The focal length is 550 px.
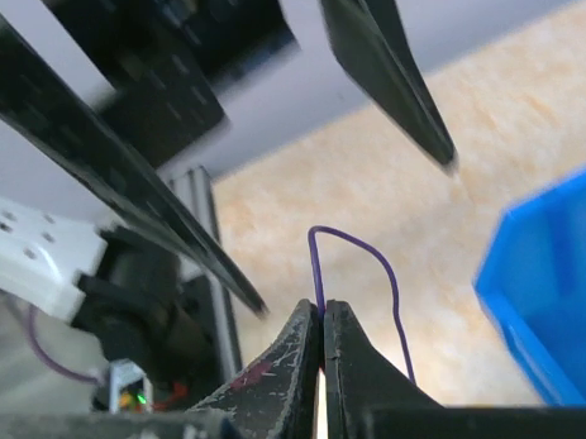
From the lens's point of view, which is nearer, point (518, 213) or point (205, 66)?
point (205, 66)

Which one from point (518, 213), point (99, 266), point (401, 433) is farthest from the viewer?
point (99, 266)

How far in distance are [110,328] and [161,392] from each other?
0.109 metres

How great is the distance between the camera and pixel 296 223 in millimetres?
603

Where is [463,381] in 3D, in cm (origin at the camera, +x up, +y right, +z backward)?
(-12.3, 12.9, -40.1)

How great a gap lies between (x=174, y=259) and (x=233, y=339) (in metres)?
0.107

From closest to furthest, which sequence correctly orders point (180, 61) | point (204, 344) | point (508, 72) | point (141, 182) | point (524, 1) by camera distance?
point (141, 182), point (180, 61), point (204, 344), point (508, 72), point (524, 1)

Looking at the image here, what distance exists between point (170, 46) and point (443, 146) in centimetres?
10.3

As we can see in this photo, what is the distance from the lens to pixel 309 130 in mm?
760

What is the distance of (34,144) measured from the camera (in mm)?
166

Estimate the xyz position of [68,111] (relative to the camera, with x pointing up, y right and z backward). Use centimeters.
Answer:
(3.1, -6.5, -16.6)

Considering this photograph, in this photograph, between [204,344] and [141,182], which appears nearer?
[141,182]

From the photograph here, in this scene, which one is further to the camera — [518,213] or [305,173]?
[305,173]

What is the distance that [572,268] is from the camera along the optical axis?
0.388 m

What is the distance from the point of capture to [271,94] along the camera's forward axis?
0.718m

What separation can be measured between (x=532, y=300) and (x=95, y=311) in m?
0.327

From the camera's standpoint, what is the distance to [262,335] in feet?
1.693

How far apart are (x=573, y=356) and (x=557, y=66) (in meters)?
0.364

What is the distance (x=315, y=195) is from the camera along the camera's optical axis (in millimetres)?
620

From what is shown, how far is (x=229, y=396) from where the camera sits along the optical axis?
8.3 centimetres

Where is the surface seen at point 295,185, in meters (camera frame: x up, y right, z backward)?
(0.040, 0.004, -0.647)

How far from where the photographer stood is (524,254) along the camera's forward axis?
1.194ft

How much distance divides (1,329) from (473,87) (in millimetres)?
633
